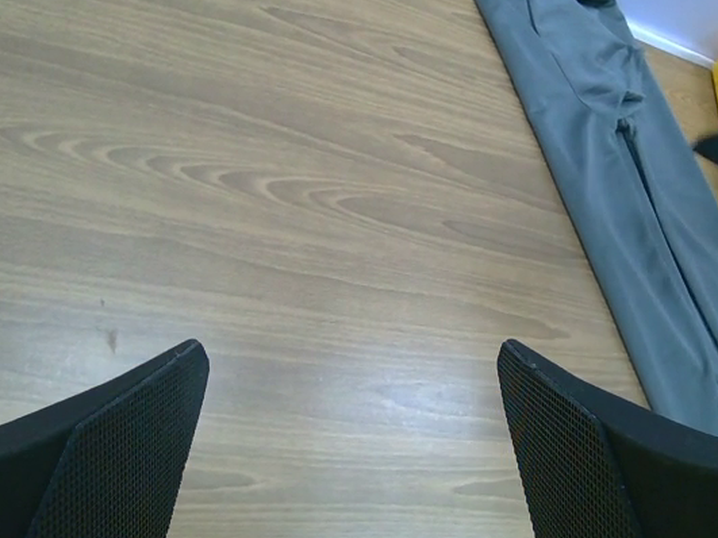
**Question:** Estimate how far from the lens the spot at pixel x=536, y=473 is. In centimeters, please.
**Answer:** 11 centimeters

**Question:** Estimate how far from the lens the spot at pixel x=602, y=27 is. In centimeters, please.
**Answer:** 60 centimeters

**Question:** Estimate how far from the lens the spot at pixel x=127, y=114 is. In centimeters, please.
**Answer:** 39 centimeters

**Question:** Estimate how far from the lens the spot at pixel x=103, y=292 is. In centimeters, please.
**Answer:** 35 centimeters

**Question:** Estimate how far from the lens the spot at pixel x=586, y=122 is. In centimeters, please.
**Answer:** 54 centimeters

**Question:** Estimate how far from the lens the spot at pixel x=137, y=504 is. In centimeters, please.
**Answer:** 10 centimeters

